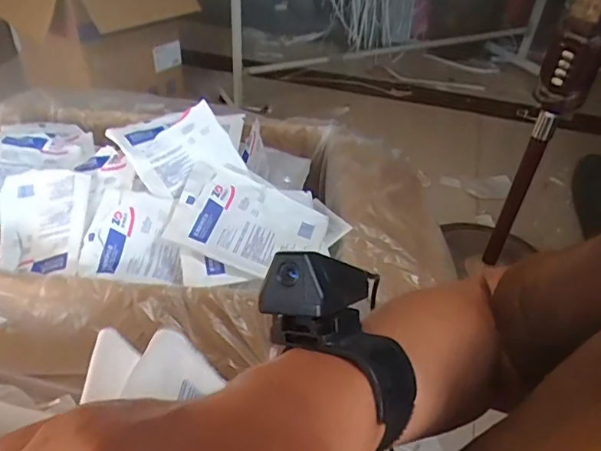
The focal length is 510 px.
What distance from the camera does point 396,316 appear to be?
11.28 inches

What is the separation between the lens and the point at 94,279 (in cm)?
60.6

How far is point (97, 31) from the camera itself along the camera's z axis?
5.668 feet

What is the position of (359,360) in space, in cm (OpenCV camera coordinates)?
(2.6, 5.9, 22.4)

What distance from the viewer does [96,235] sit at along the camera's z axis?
65.7 cm

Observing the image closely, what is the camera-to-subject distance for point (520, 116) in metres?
2.595

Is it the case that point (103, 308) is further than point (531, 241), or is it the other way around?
point (531, 241)

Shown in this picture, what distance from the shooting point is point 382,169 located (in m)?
0.872

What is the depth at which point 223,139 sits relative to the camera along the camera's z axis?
28.32 inches

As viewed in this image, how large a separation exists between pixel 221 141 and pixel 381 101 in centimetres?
227.9

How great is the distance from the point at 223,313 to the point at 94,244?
197mm

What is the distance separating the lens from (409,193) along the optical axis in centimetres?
89.0

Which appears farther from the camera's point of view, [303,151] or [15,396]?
[303,151]

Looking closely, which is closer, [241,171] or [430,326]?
[430,326]

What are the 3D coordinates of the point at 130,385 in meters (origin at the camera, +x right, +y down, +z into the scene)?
(-0.075, 0.071, 0.226)

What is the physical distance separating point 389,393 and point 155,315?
1.425 ft

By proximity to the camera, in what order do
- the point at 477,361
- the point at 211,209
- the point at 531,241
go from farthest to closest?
the point at 531,241
the point at 211,209
the point at 477,361

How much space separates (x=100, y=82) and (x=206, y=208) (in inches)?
56.56

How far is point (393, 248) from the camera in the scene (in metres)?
0.715

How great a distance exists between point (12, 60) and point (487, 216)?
1.757 metres

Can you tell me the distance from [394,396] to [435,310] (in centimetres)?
8.1

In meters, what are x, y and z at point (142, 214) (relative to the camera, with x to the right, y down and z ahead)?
(-0.209, -0.015, 0.672)

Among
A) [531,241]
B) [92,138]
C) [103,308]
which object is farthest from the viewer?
[531,241]
